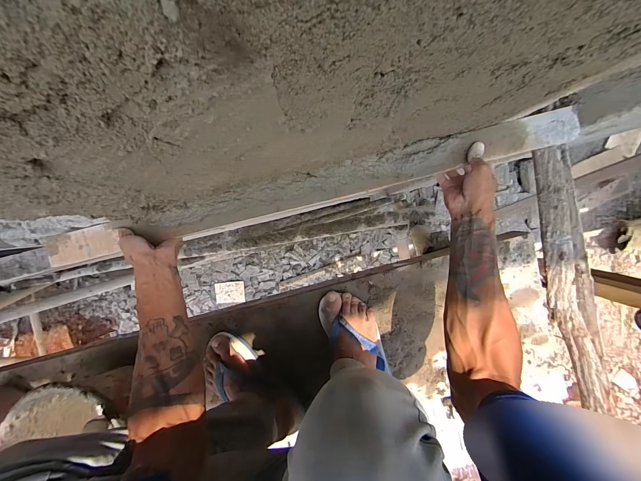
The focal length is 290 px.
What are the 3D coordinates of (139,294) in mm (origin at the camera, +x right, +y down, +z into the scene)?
(-273, 82, 445)

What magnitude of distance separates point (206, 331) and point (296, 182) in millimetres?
396

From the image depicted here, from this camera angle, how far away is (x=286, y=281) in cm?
263.7

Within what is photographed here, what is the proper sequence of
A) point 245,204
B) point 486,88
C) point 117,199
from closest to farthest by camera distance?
point 486,88 < point 117,199 < point 245,204

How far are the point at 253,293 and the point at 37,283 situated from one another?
4.941 feet

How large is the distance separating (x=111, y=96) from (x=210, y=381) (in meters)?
0.63

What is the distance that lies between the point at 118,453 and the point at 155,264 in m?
0.24

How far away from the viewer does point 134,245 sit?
47.0 centimetres

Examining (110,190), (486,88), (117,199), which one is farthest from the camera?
(117,199)

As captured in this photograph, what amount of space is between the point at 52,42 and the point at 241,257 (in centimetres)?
254.2

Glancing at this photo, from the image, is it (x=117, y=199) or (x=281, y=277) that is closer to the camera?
(x=117, y=199)

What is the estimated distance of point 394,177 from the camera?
0.50 metres

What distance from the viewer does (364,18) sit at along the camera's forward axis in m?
0.13

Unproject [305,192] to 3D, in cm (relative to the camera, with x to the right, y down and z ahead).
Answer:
(-2.6, -8.2, 50.5)

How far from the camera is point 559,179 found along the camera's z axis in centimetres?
60.6

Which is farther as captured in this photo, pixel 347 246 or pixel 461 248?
pixel 347 246

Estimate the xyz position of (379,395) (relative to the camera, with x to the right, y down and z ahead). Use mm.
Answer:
(45, 118, 225)

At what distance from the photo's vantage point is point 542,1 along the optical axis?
15.3 centimetres

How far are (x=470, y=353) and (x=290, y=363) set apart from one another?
373 millimetres

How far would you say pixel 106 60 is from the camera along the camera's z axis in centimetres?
11.7

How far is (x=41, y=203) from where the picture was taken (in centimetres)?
29.1

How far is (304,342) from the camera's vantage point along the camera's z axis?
2.072 feet
